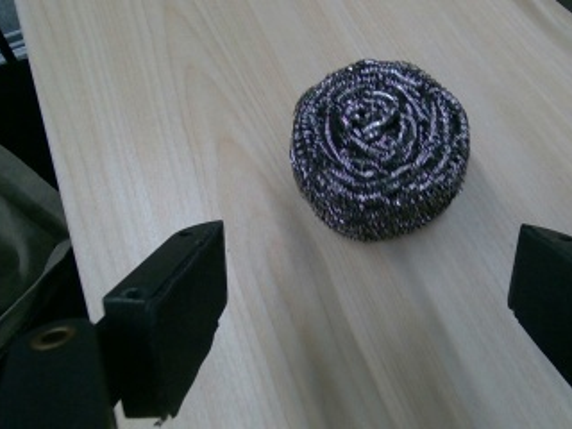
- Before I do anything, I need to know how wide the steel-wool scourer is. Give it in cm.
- 5.6 cm
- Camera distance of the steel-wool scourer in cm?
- 11.4 cm
